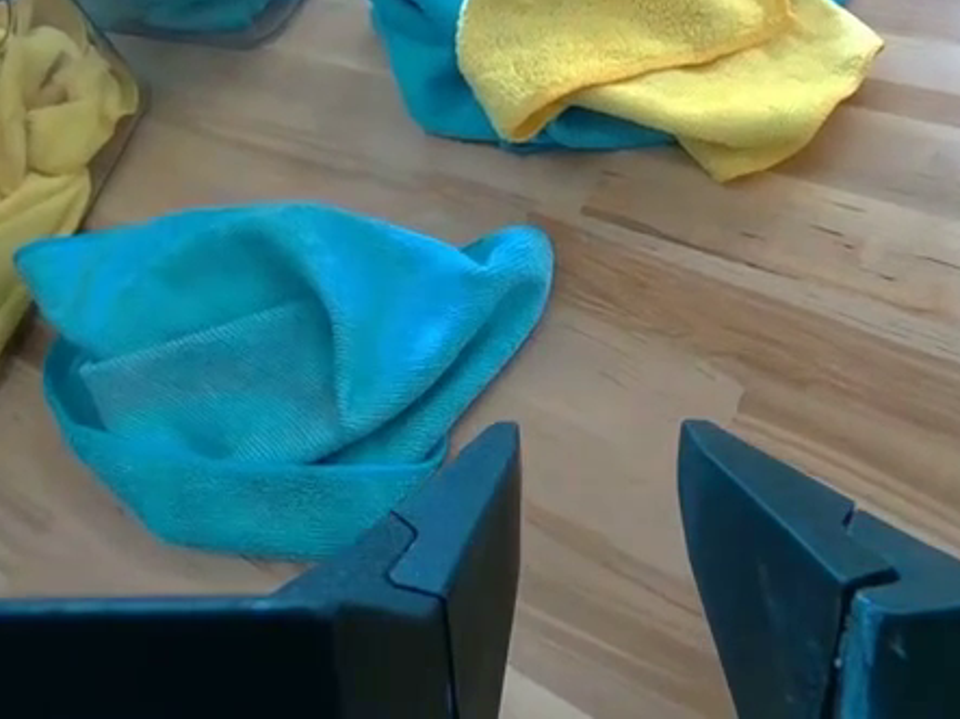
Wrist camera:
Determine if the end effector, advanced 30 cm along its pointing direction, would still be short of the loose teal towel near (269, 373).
no
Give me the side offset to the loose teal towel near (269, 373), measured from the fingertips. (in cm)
left by 12.7
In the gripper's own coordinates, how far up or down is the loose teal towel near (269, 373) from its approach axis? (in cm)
down by 6.7
